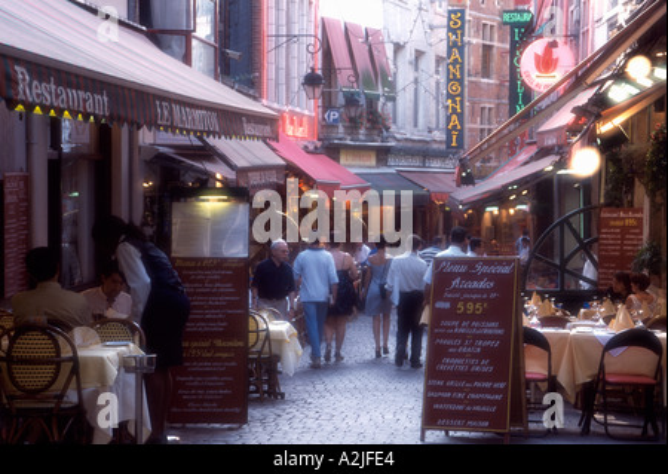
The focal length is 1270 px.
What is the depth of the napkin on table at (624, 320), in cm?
1082.0
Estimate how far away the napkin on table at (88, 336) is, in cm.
850.8
